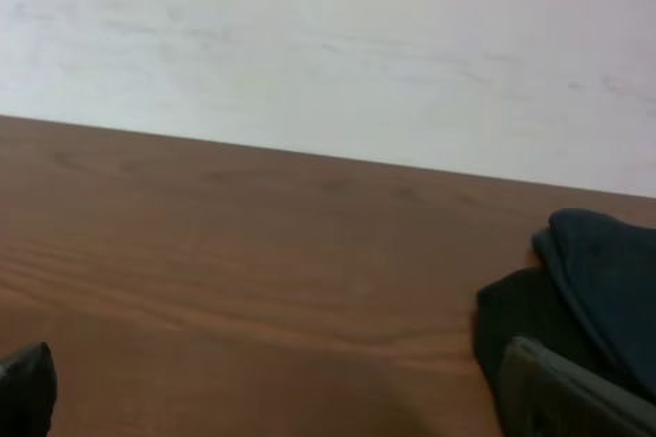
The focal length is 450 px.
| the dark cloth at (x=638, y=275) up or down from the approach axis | Down. |
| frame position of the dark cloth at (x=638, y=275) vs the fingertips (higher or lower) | Higher. |
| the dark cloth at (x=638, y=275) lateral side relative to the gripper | Right. |
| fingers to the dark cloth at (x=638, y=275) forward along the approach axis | 8.9 inches. |
